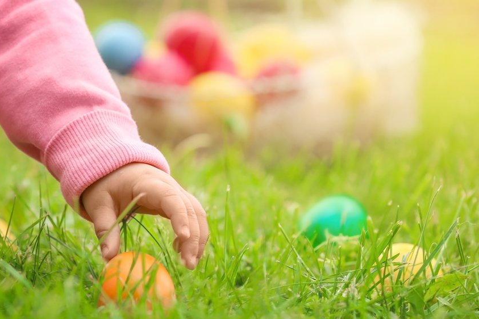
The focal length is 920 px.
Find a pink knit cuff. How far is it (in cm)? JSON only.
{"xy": [95, 151], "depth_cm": 53.8}
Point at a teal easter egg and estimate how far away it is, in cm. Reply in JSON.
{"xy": [333, 218], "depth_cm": 65.7}
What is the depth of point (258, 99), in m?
0.884
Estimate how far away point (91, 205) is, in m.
0.537
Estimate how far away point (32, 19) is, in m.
0.578
